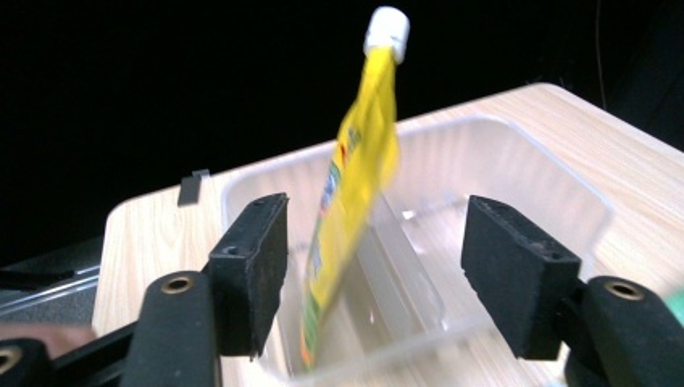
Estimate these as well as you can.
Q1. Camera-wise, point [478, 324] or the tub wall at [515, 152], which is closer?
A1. point [478, 324]

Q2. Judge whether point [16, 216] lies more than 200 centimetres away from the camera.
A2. Nope.

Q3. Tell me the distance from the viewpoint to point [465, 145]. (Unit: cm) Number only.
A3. 30.8

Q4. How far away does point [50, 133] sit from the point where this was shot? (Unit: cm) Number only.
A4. 78.1

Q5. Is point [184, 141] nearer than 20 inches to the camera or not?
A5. Nope.

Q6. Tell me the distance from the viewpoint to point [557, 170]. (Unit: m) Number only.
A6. 0.251

